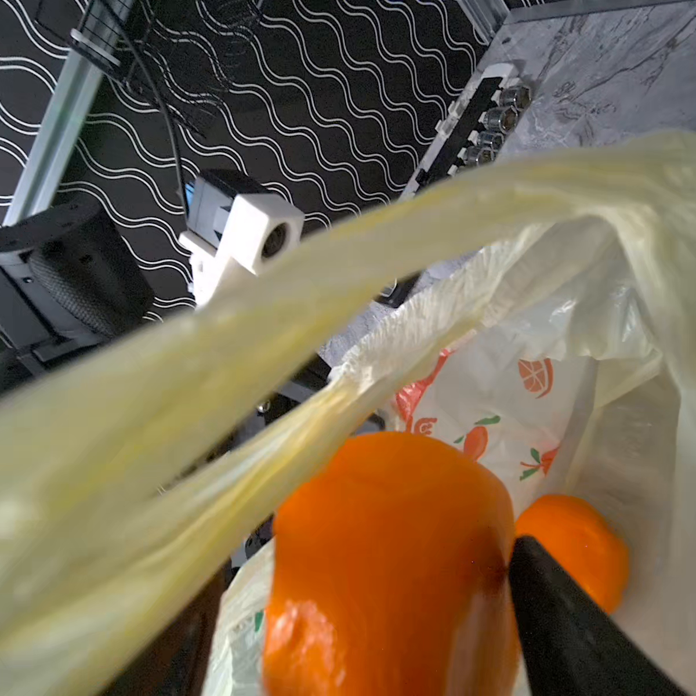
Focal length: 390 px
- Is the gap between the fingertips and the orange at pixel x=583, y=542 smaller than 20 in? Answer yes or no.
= yes
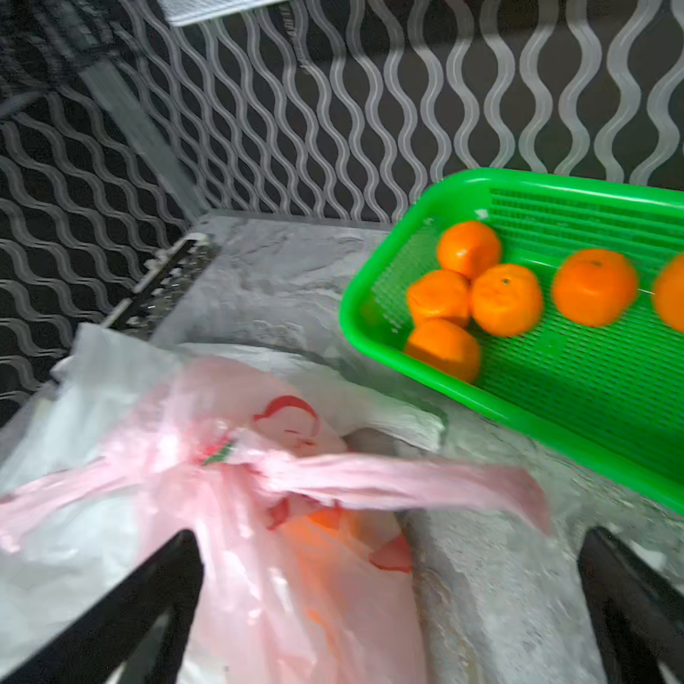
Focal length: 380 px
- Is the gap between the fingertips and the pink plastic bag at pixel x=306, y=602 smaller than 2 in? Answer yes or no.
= no
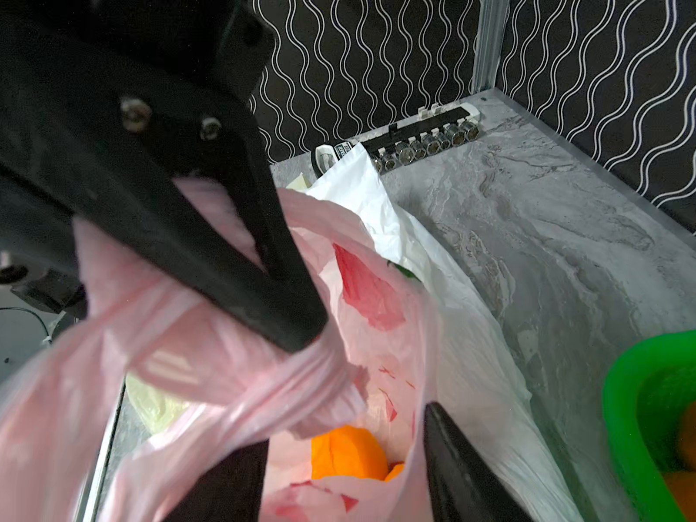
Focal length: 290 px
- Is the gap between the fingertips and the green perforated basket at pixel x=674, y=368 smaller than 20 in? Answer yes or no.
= yes
